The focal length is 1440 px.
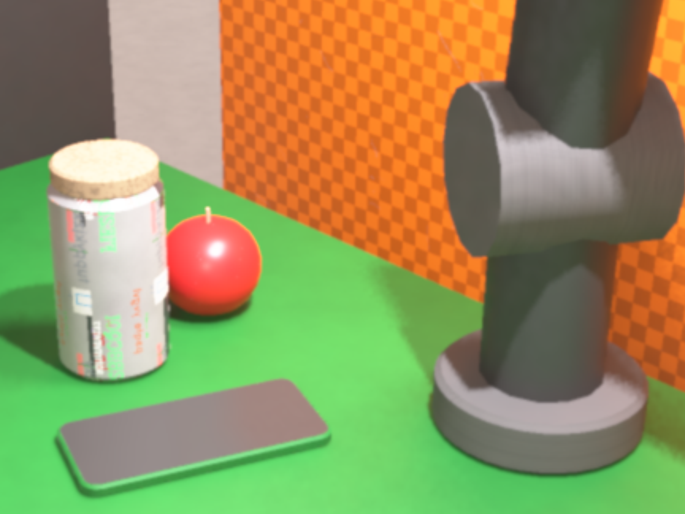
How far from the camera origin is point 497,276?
33.07 inches

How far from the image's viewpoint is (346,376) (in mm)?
947

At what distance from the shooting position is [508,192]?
2.533 ft

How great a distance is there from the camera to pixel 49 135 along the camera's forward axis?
50.68 inches

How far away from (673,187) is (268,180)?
2.213 feet

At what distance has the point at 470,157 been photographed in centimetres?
81.5

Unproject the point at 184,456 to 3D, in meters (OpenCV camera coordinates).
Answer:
(-0.093, 0.117, 0.844)

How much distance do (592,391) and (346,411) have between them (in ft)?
0.51

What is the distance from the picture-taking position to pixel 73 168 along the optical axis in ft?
2.90

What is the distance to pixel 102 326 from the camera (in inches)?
35.85

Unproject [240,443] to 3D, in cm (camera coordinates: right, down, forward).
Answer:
(-6.1, 11.2, 85.7)

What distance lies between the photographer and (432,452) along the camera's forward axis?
0.87m
